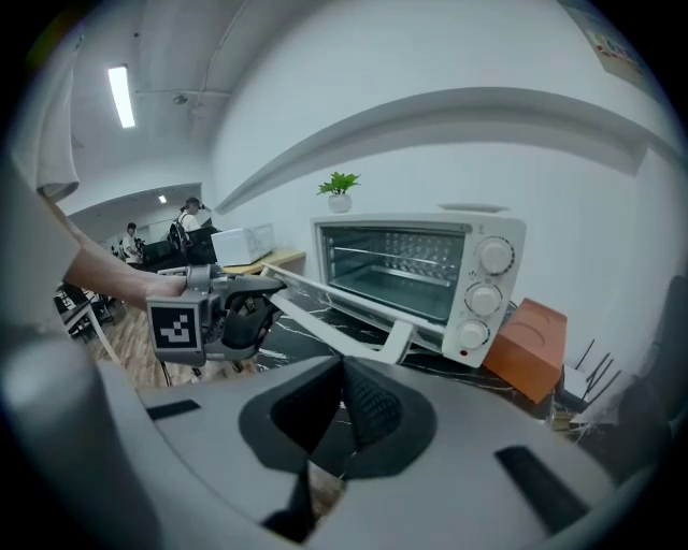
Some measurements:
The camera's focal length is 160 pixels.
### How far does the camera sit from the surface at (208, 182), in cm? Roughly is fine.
264 cm

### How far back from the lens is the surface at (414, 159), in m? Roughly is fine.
0.65 m

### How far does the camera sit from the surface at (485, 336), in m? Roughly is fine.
0.20 m

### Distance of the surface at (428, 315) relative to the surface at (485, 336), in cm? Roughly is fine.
10 cm

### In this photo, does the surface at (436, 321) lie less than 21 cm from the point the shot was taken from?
no

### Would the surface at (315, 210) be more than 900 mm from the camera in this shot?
yes

